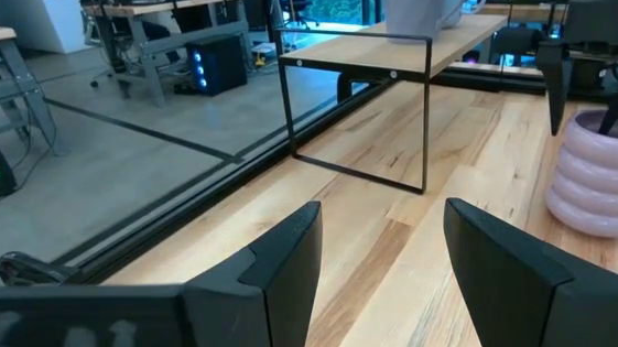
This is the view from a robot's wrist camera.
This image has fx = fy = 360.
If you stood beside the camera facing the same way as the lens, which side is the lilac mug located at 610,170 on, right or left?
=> right
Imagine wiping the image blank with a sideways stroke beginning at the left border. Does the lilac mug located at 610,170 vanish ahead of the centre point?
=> no
